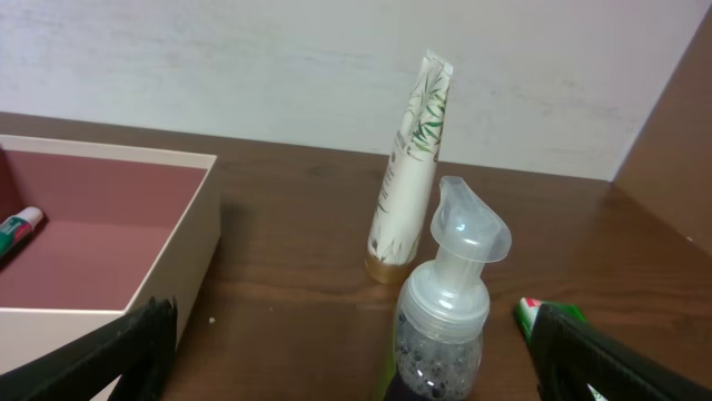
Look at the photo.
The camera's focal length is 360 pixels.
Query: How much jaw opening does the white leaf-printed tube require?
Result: 38 mm.
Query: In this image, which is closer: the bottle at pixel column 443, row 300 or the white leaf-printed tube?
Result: The bottle.
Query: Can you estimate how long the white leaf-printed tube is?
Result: 207 mm.
